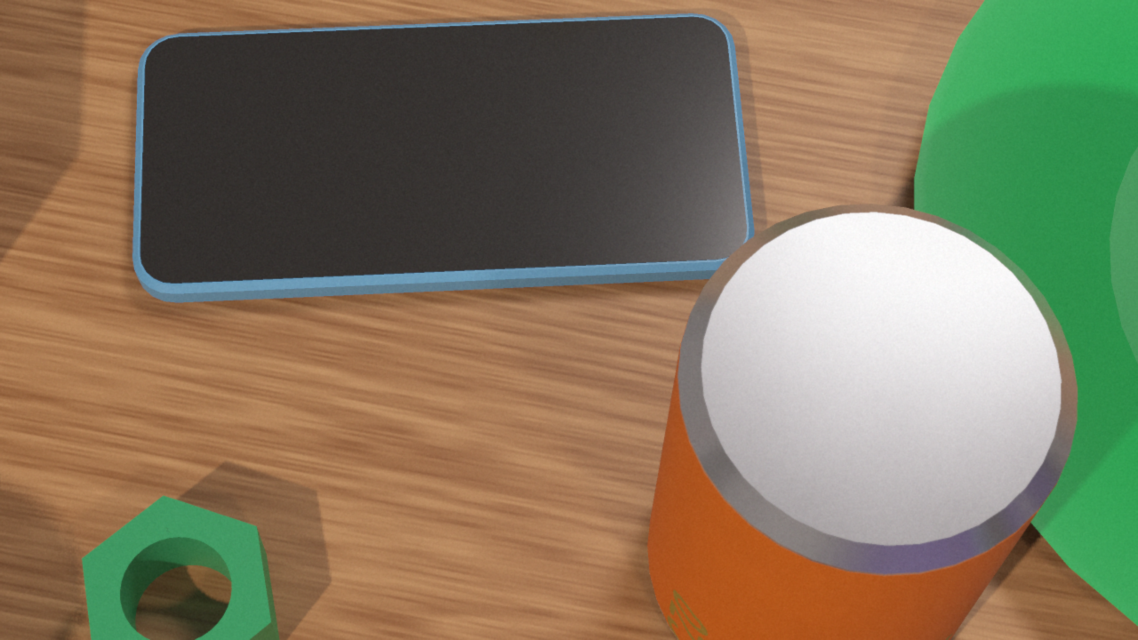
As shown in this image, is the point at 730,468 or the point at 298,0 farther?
the point at 298,0

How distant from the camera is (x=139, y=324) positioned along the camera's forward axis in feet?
1.670

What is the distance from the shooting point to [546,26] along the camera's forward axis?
21.10 inches

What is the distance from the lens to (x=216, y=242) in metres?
0.509

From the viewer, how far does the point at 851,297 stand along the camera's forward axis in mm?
394

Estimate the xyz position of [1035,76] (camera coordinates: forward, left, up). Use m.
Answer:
(0.526, -0.116, 0.060)

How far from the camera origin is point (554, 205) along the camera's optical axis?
1.690 ft

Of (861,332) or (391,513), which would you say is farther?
(391,513)

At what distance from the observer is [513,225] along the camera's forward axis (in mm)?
513

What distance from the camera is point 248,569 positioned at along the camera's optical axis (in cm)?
46.3

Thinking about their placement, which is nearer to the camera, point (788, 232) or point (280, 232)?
point (788, 232)

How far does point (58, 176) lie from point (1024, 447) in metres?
0.259

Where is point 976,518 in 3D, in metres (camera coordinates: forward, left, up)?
(0.377, -0.072, -0.035)

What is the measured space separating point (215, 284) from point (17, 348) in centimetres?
5.0

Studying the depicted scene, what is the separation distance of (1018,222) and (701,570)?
141 mm

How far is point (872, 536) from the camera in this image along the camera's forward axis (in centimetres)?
37.5

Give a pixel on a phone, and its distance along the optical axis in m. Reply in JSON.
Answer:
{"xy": [438, 157], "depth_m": 0.520}

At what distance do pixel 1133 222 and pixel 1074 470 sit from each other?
0.074m
